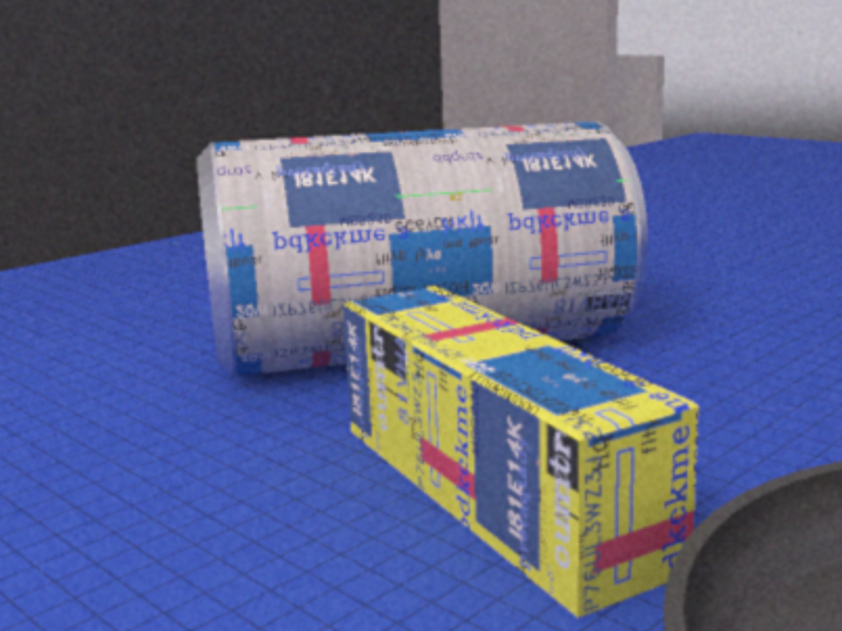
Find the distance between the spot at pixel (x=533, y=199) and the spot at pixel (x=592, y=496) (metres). 0.125m
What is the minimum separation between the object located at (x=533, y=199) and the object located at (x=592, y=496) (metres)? 0.018m
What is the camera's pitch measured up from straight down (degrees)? 73 degrees
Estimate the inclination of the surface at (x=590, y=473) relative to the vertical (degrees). 0 degrees
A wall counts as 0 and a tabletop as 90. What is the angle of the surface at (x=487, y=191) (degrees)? 36 degrees
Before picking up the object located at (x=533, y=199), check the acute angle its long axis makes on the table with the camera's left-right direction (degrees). 12 degrees
